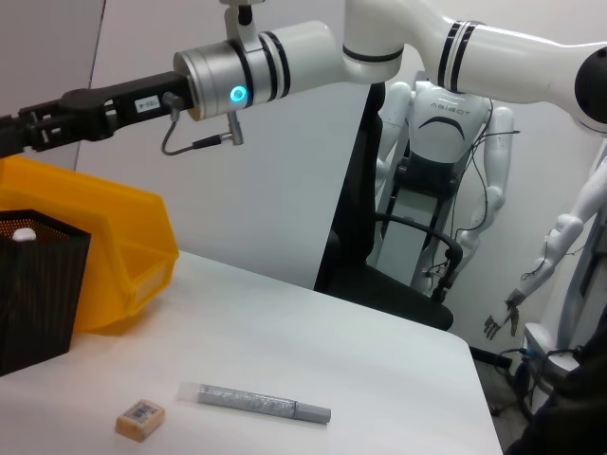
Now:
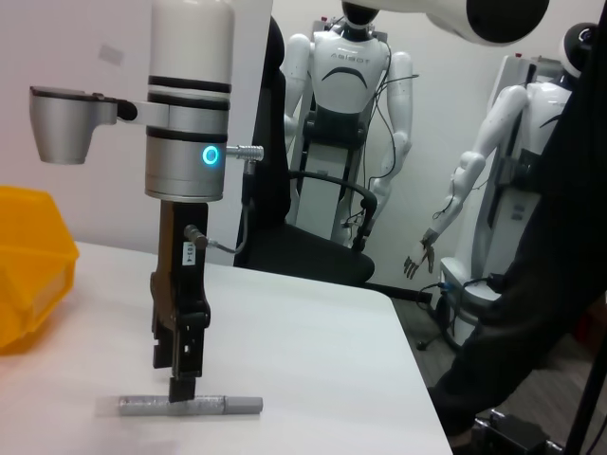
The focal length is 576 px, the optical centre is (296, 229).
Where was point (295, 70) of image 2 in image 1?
[393, 116]
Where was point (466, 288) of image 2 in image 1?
[549, 357]
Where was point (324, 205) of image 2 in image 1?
[407, 251]
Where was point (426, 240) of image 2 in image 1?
[511, 301]
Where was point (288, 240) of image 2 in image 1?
[367, 280]
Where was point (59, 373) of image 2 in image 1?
[149, 356]
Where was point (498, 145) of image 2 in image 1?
[598, 211]
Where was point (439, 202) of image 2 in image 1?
[529, 263]
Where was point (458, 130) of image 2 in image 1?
[557, 191]
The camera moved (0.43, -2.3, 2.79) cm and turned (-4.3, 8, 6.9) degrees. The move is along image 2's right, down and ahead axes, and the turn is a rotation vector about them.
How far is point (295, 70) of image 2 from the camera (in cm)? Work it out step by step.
Same point in image 1: (393, 116)
Lens distortion: small
With the camera's turn undone = (393, 116) rotated by (4.3, -8, -6.9) degrees = (296, 66)
Shift in y = 66 - 70 = -4 px, too small to triangulate
Depth ~ 238.8 cm
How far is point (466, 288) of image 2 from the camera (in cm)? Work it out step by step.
Same point in image 1: (549, 357)
Lens distortion: small
With the camera's turn undone = (549, 357) rotated by (4.3, -8, -6.9) degrees = (466, 283)
Shift in y = 283 - 288 = -5 px, too small to triangulate
Depth ~ 267.5 cm
